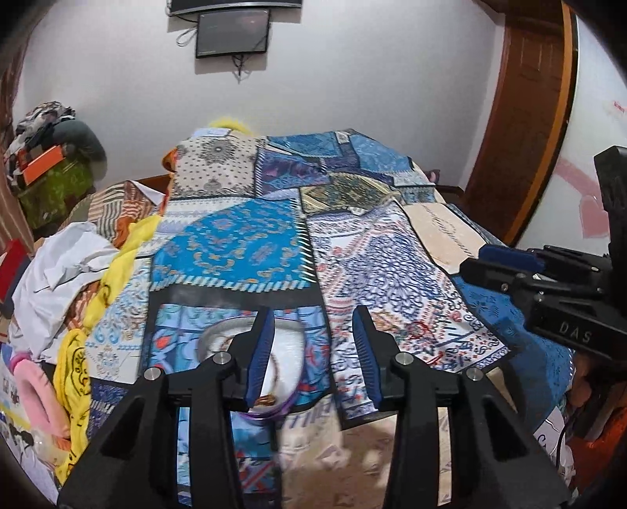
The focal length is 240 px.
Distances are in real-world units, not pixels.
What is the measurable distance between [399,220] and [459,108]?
1932mm

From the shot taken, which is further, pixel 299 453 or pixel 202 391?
pixel 299 453

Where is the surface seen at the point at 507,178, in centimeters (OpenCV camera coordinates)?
(153.8, -59.2, 139.4)

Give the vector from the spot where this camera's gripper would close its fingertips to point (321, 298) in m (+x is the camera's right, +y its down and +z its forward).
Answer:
(0.008, 0.020, 0.151)

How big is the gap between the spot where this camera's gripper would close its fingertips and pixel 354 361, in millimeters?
88

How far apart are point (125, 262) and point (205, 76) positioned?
48.71 inches

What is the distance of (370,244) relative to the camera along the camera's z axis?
0.33 m

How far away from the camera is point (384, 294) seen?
23.8 cm

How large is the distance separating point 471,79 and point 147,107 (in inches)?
93.79

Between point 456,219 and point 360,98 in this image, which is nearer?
point 456,219

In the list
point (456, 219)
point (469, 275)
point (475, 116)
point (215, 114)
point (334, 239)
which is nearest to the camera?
point (469, 275)

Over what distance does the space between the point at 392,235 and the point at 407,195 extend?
39.2cm

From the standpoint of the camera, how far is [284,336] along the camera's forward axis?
0.692ft

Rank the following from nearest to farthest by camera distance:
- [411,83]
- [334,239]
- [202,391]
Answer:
[202,391]
[334,239]
[411,83]

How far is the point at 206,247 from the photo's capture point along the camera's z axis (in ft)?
1.00

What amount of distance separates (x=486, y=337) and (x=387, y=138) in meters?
1.70

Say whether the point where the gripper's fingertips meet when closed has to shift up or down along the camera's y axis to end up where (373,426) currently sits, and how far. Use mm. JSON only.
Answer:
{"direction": "down", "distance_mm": 88}

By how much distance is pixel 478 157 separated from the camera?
1721 millimetres

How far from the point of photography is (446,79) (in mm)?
1272

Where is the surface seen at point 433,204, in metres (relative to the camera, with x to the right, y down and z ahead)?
(0.261, -0.104, 0.476)

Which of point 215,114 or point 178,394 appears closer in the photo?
point 178,394

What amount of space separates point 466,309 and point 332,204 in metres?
0.33

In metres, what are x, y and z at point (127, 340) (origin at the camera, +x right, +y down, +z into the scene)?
(-0.234, 0.110, 0.219)

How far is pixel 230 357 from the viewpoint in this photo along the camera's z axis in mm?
75

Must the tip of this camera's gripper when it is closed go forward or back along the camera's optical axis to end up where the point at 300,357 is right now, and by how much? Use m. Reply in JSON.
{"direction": "forward", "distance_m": 0.058}

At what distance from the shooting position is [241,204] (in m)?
0.43

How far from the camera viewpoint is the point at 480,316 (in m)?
0.21
